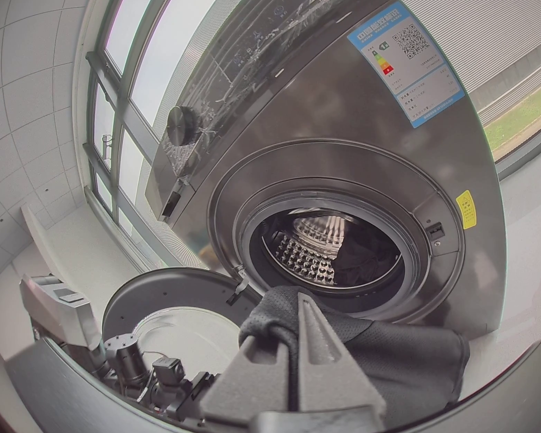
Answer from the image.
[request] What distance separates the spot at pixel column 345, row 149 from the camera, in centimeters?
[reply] 17.4 cm
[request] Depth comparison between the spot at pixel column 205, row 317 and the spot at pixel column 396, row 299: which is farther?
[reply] the spot at pixel column 205, row 317
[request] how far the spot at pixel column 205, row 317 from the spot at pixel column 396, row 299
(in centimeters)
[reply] 39.5 cm
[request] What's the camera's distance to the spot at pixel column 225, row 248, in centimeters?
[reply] 38.8 cm
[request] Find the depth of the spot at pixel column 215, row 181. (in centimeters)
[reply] 27.7 cm
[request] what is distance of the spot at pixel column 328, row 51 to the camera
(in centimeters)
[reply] 12.2 cm
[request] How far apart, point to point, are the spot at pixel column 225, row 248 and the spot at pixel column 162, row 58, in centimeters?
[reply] 138.5 cm
